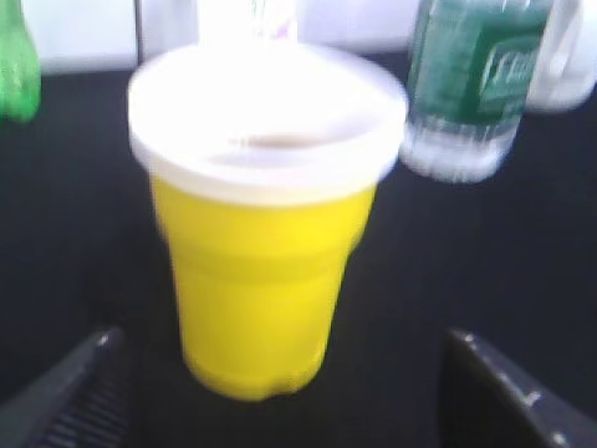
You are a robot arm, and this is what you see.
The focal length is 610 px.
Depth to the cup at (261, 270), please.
I'd estimate 14.2 cm.
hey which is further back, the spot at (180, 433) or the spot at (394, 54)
I'd go with the spot at (394, 54).
